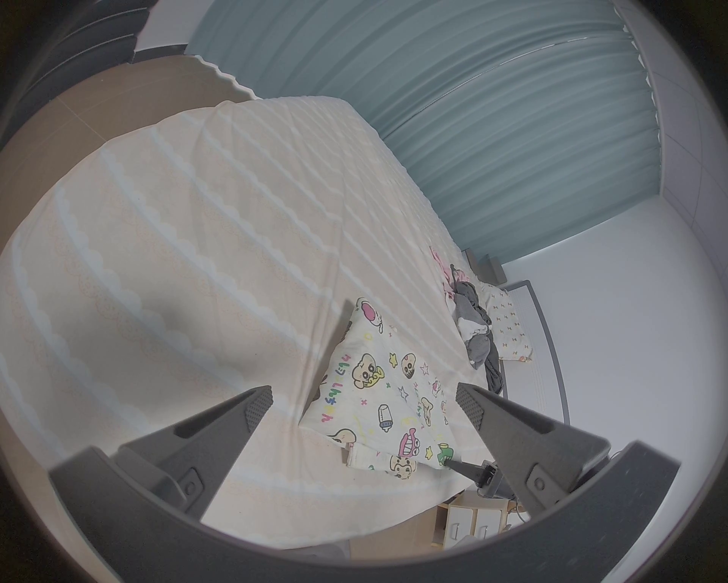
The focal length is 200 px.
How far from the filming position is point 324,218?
341 millimetres

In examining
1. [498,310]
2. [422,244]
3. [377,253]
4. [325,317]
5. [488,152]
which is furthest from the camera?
[498,310]

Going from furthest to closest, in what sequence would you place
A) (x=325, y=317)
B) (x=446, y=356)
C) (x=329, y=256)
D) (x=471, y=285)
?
(x=471, y=285), (x=446, y=356), (x=329, y=256), (x=325, y=317)

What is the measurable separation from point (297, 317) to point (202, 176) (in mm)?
227

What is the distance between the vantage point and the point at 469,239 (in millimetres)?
1676

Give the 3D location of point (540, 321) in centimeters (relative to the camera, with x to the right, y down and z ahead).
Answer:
(145.9, 24.4, 126.0)

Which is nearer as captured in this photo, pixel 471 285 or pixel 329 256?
pixel 329 256

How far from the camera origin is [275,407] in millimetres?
175

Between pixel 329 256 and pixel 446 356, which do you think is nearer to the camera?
pixel 329 256

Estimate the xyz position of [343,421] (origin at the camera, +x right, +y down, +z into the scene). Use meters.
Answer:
(-0.022, 0.145, 0.194)

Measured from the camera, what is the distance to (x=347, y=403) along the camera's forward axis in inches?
7.93

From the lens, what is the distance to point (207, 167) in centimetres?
19.5

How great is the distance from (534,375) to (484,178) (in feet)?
4.95

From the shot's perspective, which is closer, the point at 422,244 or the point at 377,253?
the point at 377,253

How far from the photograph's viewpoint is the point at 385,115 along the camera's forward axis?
3.200 feet

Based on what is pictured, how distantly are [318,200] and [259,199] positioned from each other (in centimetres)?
12.5

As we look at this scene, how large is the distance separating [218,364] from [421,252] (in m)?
0.62

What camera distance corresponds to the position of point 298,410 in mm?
192

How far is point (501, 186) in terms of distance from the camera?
3.961ft

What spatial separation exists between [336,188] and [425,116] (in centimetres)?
112.0

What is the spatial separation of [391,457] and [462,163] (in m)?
1.61

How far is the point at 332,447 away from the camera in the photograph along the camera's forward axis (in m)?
0.20

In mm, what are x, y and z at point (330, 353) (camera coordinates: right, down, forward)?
(-43, 83, 255)
